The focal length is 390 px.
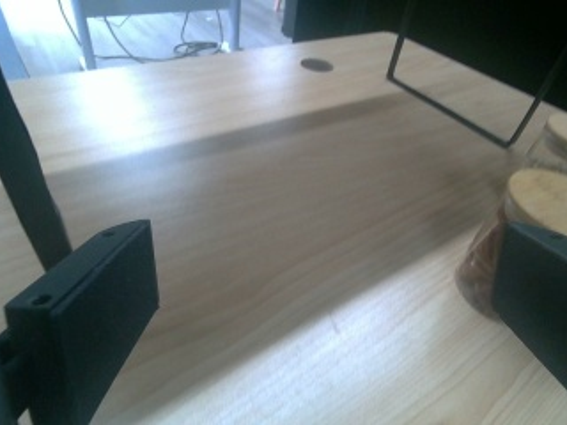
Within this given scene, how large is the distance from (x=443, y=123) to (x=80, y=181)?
0.36m

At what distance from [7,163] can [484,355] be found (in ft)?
0.79

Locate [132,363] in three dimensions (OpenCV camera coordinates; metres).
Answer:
(-0.075, 0.075, 0.191)

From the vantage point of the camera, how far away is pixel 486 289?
0.23 meters

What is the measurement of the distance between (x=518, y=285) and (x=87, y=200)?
0.892ft

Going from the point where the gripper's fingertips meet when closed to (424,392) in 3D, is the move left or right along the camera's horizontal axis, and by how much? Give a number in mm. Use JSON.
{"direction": "right", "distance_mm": 60}

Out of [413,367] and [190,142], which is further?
[190,142]

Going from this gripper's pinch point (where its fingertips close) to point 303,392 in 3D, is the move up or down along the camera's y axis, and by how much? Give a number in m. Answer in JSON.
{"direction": "down", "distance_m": 0.080}

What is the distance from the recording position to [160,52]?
6.462 feet

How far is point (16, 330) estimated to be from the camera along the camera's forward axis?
6.1cm

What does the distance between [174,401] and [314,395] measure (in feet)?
0.22

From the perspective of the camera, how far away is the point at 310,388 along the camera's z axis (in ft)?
0.62

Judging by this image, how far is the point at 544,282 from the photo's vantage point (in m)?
0.08

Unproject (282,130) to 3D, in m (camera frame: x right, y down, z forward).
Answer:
(-0.001, -0.081, 0.378)

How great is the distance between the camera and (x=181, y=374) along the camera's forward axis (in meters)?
0.19

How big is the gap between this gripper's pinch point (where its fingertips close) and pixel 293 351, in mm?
112

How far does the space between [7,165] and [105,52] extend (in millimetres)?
2098

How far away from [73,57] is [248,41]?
89.0 cm

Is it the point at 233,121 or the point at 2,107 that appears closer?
the point at 2,107

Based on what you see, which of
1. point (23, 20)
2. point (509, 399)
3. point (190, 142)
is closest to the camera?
point (509, 399)

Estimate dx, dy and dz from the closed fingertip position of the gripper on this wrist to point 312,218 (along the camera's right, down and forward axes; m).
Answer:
(0.010, -0.003, 0.170)

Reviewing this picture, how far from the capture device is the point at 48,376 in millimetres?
62

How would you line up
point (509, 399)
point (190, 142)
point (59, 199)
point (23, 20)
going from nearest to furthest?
point (509, 399)
point (59, 199)
point (190, 142)
point (23, 20)

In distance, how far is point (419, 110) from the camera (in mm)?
443

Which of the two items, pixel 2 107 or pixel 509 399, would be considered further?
pixel 509 399

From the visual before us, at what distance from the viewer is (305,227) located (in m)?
0.28

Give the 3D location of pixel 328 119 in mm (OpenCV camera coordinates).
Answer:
(48, -98, 404)
